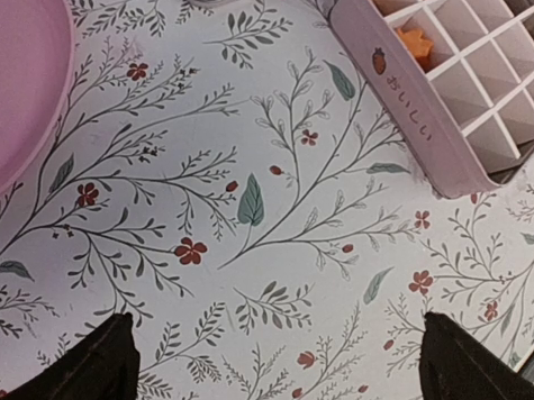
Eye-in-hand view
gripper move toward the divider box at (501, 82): right 17 cm; up 2 cm; forward 20 cm
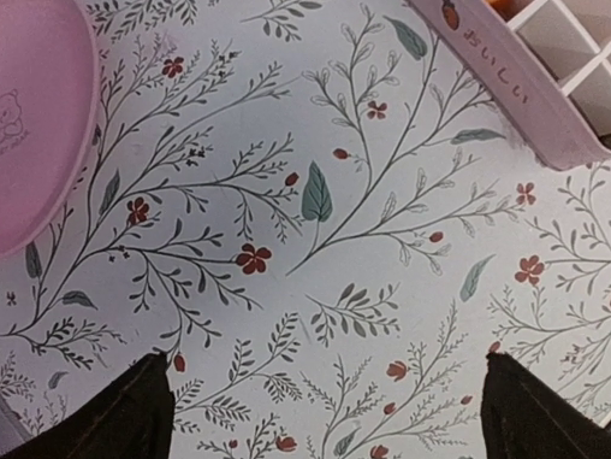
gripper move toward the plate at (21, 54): left 22 cm; up 6 cm; forward 18 cm
